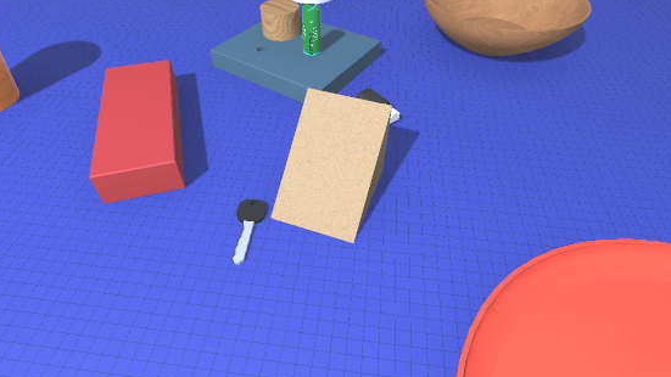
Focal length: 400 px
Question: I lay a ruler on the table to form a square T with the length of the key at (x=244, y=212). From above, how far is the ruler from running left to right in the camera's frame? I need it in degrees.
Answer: 3

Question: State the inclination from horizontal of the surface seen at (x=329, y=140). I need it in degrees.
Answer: 40

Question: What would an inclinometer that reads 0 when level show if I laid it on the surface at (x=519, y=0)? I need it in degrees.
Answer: 45

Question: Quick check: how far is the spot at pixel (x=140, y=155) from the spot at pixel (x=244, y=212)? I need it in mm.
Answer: 82

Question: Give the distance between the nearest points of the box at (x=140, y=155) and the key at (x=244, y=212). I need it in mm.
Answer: 46

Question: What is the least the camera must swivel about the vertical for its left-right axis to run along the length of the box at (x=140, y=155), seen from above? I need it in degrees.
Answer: 73

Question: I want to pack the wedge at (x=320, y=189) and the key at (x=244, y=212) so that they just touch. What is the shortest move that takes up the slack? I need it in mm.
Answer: 4

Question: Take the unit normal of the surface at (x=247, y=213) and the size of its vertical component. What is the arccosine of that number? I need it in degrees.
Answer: 1

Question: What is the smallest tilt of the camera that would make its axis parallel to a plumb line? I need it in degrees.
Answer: 43

